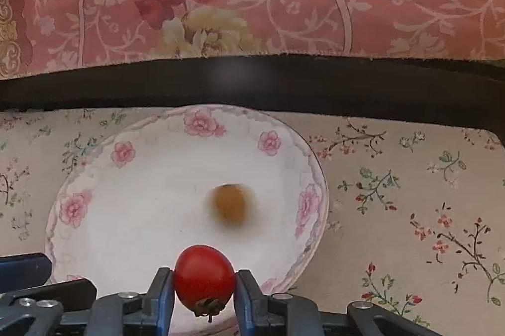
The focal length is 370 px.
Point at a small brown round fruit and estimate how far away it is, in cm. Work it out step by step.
Pixel: (229, 204)
Opposite edges: (210, 203), (250, 208)
Size in pixels = sqrt((250 - 210)^2 + (208 - 203)^2) = 40 px
Real size ≈ 2.8 cm
Distance = focal length * real size / size in pixels = 370 * 2.8 / 40 = 25.9 cm
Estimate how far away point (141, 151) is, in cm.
28.6
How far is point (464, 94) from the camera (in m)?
0.23
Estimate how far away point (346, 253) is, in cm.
21.1
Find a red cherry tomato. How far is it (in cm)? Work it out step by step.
Pixel: (203, 278)
Opposite edges: (177, 258), (228, 302)
Size in pixels = sqrt((228 - 177)^2 + (302 - 258)^2) = 67 px
Real size ≈ 2.5 cm
Distance = focal length * real size / size in pixels = 370 * 2.5 / 67 = 13.8 cm
